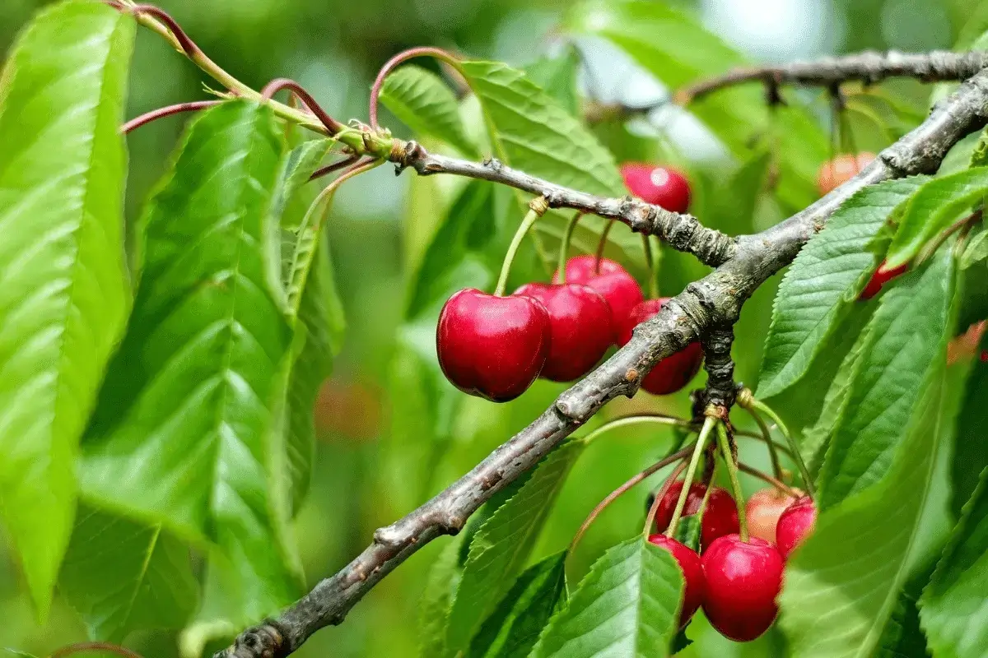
[request] Compare the depth of the cherry at pixel <492, 343> and the green leaf at pixel <206, 369>; which is closer to the camera?
[reply] green leaf
[request] Along whichever side is longest, how long is the thick woody branch at pixel <580, 201> (metres)?
[reply] 0.075
[request] Before the grasp: does the cherry at pixel <492, 343> fit within a 0.04m grip aperture?
[reply] Yes.
